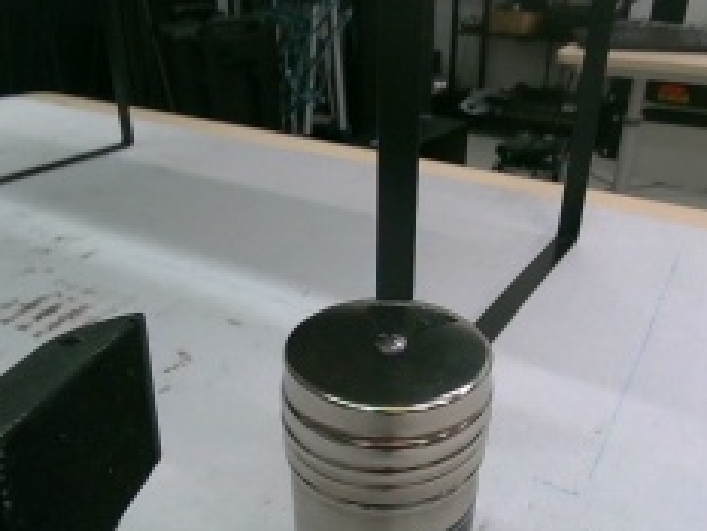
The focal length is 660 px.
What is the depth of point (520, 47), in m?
3.19
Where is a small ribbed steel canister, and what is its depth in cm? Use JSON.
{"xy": [386, 386], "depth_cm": 11.5}
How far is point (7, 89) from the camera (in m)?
1.86
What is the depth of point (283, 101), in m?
2.33
